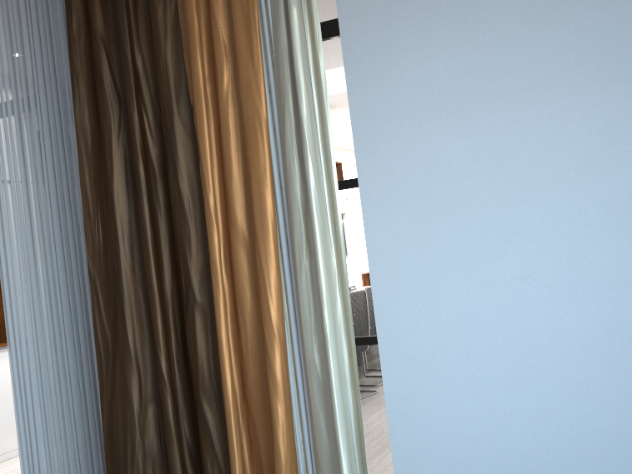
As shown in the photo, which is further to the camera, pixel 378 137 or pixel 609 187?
pixel 378 137

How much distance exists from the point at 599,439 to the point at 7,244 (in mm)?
2048

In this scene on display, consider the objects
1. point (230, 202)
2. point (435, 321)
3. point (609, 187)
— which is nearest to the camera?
point (609, 187)

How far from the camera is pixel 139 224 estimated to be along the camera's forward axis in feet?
7.48

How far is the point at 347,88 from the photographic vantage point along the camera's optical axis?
7.09 ft

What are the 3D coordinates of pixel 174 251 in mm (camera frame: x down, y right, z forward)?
(44, -440, 2336)

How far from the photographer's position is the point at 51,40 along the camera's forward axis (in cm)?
258

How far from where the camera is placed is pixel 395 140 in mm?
2105

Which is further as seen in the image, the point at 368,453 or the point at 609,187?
the point at 368,453

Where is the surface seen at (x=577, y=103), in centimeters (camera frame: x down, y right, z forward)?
(-35, 68, 189)

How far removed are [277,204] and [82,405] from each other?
102 centimetres

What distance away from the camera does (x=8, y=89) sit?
2.66m

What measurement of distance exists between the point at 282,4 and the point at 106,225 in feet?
2.83

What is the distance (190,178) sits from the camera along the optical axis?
2287mm

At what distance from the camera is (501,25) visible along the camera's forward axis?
1.97 m

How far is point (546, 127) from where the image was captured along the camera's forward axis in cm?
193

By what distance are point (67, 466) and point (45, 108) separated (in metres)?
1.23

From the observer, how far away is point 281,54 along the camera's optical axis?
2.16 m

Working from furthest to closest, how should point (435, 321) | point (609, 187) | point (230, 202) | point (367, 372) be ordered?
1. point (367, 372)
2. point (230, 202)
3. point (435, 321)
4. point (609, 187)

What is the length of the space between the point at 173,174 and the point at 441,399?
1.04 meters

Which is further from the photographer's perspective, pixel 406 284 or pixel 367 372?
pixel 367 372

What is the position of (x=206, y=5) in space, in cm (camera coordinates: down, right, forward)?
(-71, -33, 228)

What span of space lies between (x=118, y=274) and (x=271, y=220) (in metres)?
0.53
